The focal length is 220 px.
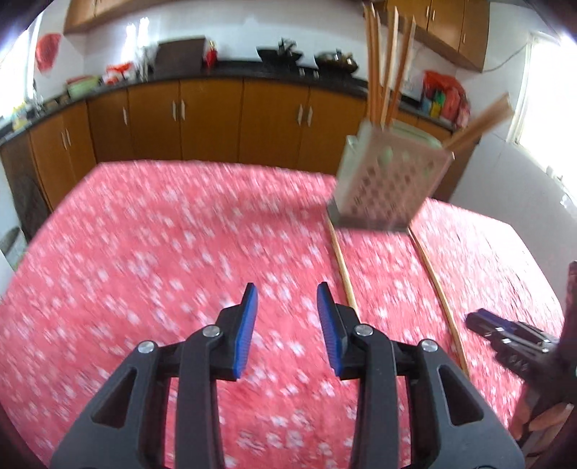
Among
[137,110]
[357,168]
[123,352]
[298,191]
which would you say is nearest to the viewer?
[123,352]

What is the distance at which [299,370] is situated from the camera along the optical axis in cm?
15.4

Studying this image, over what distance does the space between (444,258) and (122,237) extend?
45.6 cm

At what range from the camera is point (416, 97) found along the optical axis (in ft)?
5.159

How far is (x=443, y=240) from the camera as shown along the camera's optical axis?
322mm

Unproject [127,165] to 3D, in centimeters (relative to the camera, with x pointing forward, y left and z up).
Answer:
(33.2, 31.1, 13.6)

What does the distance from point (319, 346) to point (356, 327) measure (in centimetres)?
11.1

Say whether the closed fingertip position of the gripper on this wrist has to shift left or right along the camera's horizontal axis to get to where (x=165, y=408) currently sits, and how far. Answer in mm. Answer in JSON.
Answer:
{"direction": "left", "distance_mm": 41}

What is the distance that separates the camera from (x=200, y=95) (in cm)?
103.1

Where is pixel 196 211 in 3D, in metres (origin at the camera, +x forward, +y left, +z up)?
(0.272, 0.120, 0.032)

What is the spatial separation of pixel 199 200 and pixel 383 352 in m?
0.288

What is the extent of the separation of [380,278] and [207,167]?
12.68 inches

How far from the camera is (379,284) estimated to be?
0.761 ft

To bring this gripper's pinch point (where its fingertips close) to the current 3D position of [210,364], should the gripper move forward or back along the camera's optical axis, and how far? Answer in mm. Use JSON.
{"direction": "back", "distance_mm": 70}

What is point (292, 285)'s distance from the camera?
215 millimetres

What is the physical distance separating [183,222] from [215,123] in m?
1.177

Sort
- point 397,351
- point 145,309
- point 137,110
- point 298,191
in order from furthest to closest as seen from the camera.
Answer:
point 137,110
point 298,191
point 145,309
point 397,351

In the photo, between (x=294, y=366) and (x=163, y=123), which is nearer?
(x=294, y=366)

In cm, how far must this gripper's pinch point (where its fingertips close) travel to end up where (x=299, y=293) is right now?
8.3

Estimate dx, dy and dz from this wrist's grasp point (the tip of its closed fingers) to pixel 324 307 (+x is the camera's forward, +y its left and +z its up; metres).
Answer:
(-0.032, -0.017, 0.002)

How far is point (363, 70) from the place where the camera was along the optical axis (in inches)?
56.16

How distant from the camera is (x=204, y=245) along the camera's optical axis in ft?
0.765

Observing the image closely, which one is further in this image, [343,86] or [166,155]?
[166,155]

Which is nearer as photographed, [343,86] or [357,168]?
[357,168]

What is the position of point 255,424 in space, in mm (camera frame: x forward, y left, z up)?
(115, 23, -135)

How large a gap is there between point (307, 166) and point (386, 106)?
4.374ft

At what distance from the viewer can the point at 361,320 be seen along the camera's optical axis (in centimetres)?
19.5
